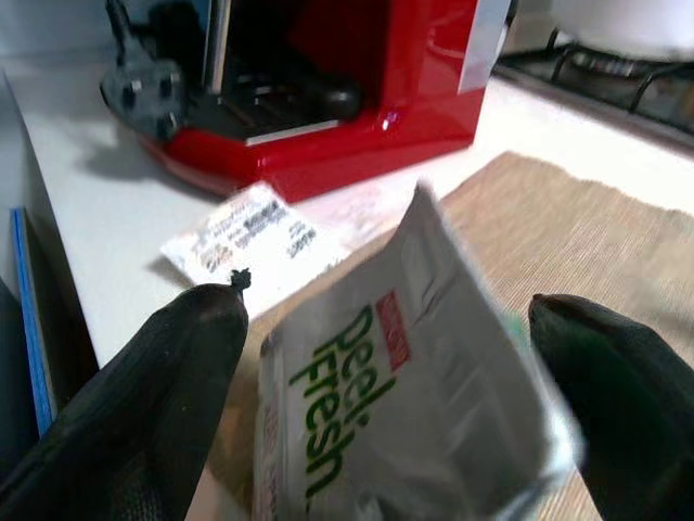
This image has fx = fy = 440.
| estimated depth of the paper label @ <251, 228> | 245 mm |
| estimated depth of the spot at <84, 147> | 325 mm |
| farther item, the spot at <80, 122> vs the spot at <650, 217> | the spot at <80, 122> |
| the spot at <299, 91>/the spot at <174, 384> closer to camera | the spot at <174, 384> |
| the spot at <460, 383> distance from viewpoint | 74 mm |
